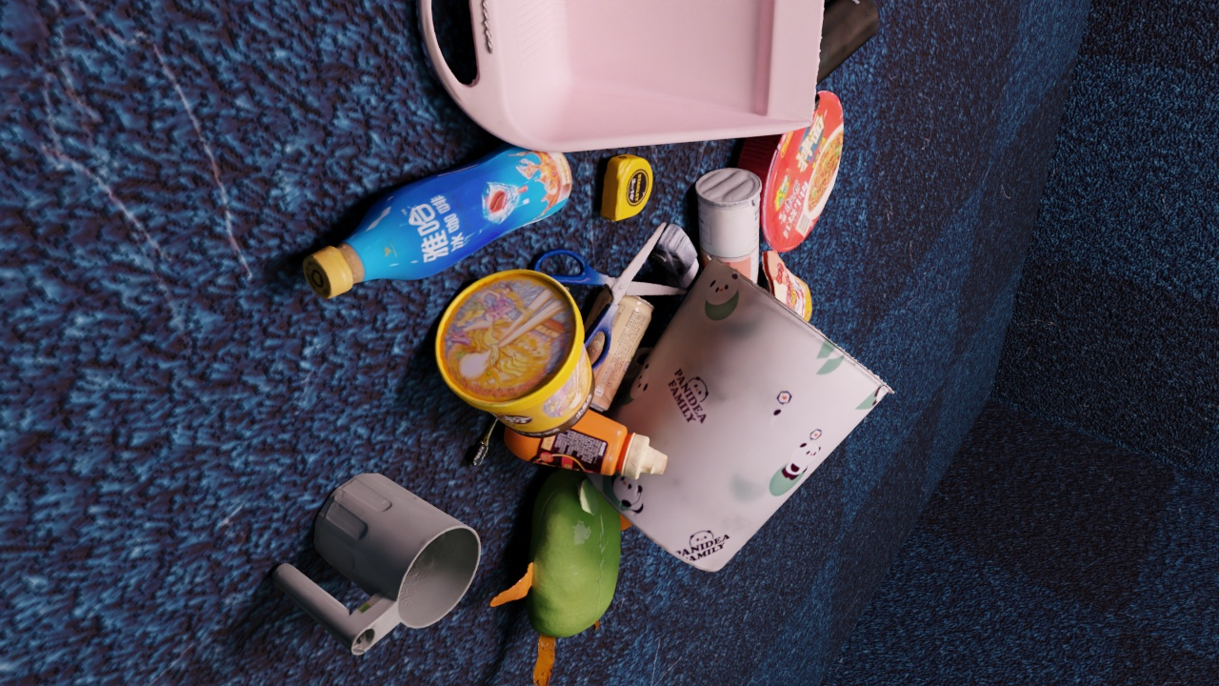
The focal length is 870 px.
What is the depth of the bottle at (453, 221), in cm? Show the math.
Endpoints: (310, 284), (565, 157)
Actual size: about 20.3 cm
Apparent size = sqrt((565 - 310)^2 + (284 - 157)^2) = 285 px
Distance = focal length * actual size / apparent size = 870 * 20.3 / 285 = 62.0 cm
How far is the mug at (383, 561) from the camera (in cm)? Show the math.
Endpoints: (429, 503), (332, 635)
Actual size: about 12.4 cm
Apparent size = sqrt((429 - 332)^2 + (635 - 503)^2) = 164 px
Distance = focal length * actual size / apparent size = 870 * 12.4 / 164 = 65.8 cm
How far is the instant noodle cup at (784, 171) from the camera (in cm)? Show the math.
Endpoints: (825, 90), (777, 251)
Actual size: about 20.1 cm
Apparent size = sqrt((825 - 777)^2 + (251 - 90)^2) = 168 px
Distance = focal length * actual size / apparent size = 870 * 20.1 / 168 = 104.1 cm
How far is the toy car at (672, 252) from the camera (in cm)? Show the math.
Endpoints: (661, 233), (692, 281)
Actual size: about 6.2 cm
Apparent size = sqrt((692 - 661)^2 + (281 - 233)^2) = 57 px
Distance = focal length * actual size / apparent size = 870 * 6.2 / 57 = 94.6 cm
